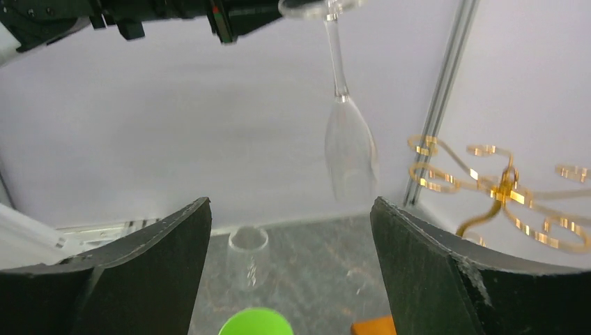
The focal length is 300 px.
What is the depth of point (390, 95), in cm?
77.4
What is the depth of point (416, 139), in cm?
86.5
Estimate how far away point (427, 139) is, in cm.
85.3
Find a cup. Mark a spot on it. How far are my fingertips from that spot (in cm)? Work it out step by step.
Where the fingertips would meet: at (290, 202), depth ≈ 15.0 cm
Cup: at (255, 321), depth ≈ 35.4 cm
Forward = object depth − fingertip depth = 35.4 − 15.0 = 20.4 cm
Right of the fingertips ≈ -4.4 cm
Down from the fingertips ≈ 16.4 cm
Straight-line distance = √(forward² + right² + down²) = √(20.4² + (-4.4)² + 16.4²) = 26.5 cm
